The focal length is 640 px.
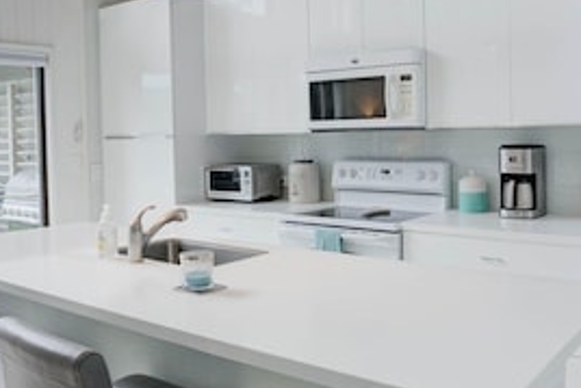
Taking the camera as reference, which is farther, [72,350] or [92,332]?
[92,332]

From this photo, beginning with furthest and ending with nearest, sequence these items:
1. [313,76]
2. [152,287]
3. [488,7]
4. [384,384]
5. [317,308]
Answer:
[313,76], [488,7], [152,287], [317,308], [384,384]

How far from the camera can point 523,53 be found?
3.01 metres

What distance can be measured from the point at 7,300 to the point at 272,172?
209 centimetres

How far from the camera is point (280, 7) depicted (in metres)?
3.85

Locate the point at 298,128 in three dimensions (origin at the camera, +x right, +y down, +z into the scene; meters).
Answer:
(0.05, -0.41, 3.89)

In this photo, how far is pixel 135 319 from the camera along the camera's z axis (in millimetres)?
1564

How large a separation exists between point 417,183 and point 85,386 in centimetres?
269

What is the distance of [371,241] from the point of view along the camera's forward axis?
3222 millimetres

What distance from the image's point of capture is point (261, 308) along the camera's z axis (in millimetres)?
1603

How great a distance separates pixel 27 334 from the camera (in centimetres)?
144

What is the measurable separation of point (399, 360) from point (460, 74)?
231 centimetres

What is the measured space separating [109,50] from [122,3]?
0.39m

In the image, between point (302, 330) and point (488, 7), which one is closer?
point (302, 330)

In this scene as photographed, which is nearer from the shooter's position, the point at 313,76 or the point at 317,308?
the point at 317,308

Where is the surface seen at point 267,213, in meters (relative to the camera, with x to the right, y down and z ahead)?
(-0.13, 0.10, 3.76)

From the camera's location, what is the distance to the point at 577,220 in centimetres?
318

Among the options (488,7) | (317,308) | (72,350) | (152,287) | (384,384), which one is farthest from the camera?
(488,7)

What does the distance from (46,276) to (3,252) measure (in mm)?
520

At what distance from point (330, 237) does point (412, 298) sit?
1.68m

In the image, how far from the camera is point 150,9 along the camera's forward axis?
4.18 m

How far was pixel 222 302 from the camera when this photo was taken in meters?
1.68

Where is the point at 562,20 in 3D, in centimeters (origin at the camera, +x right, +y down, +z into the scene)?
(125, -80, 288)
